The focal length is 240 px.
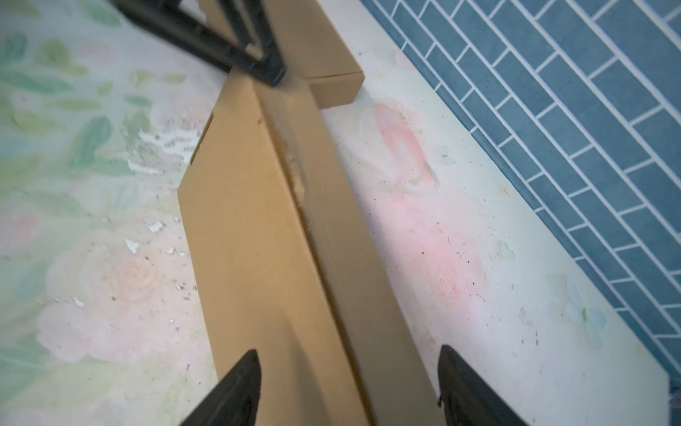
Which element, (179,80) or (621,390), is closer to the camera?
(179,80)

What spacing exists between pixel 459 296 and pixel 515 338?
0.362 feet

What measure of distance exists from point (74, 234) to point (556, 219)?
2.478 ft

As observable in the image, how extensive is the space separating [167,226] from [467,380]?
283mm

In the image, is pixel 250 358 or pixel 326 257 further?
pixel 326 257

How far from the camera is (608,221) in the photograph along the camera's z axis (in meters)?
0.452

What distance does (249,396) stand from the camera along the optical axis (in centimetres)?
8.1

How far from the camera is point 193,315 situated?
0.226 metres

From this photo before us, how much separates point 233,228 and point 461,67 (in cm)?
56.5

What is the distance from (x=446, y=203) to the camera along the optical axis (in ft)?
1.357

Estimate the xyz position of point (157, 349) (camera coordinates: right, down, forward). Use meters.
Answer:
(-0.165, 0.103, 0.208)

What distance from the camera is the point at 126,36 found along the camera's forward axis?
1.008 ft

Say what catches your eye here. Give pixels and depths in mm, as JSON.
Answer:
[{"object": "bare table", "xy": [460, 221], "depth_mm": 411}, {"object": "paper box", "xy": [258, 240], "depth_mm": 147}]

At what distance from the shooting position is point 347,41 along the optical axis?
48.4 cm

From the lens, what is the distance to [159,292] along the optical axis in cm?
22.3

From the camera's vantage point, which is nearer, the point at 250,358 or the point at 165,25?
the point at 250,358

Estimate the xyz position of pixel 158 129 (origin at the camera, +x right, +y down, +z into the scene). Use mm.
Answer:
(-219, -102, 279)

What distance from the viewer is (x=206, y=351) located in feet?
0.721
